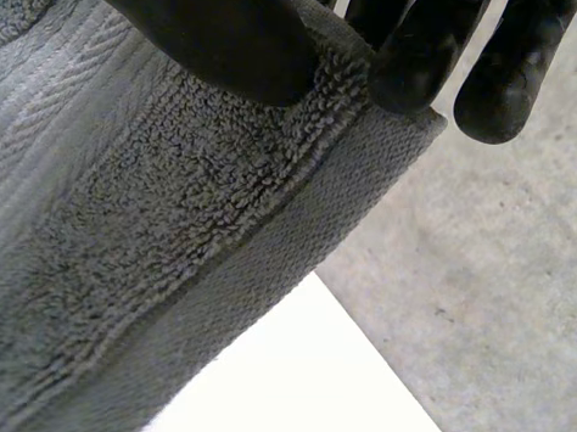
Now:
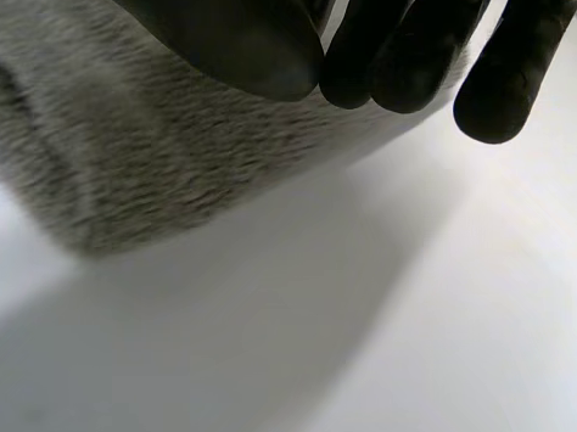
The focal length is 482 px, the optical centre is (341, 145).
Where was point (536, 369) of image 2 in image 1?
out of view
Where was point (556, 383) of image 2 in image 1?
out of view
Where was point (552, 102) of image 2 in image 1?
[275, 403]
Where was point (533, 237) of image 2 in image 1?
out of view
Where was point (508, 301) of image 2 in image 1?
out of view
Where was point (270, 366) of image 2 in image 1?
out of view
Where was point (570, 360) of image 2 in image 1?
out of view
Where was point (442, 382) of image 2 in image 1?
out of view
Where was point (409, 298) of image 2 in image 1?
out of view
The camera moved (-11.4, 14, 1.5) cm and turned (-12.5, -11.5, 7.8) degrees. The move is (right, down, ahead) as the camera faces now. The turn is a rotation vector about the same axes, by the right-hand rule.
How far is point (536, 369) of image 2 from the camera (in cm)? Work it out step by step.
In image 1: out of view, so can't triangulate
Depth by eye ≈ 17.8 cm
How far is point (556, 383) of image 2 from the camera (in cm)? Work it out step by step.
In image 1: out of view, so can't triangulate
Depth by eye ≈ 17.9 cm
